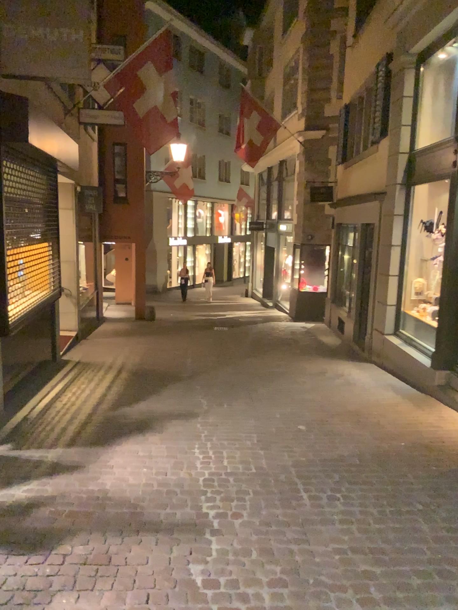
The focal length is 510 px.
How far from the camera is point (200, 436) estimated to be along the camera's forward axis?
457cm

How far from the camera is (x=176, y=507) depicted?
324 cm

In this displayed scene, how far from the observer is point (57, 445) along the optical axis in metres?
4.22

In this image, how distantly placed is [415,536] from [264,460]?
1.36 meters

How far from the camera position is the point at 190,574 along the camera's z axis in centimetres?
256

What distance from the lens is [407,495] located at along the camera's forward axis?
3502 millimetres

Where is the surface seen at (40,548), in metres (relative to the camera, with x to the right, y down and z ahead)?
(-1.01, 1.34, 2.73)

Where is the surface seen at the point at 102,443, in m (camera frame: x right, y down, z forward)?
(-1.07, 1.23, 4.31)

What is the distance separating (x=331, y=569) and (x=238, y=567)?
49 cm

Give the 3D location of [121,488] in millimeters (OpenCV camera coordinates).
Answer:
(-727, 1300, 3465)

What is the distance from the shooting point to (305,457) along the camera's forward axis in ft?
13.6

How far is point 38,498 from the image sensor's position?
3.29m

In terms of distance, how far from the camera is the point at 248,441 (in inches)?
177

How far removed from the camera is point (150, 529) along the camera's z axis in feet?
9.72
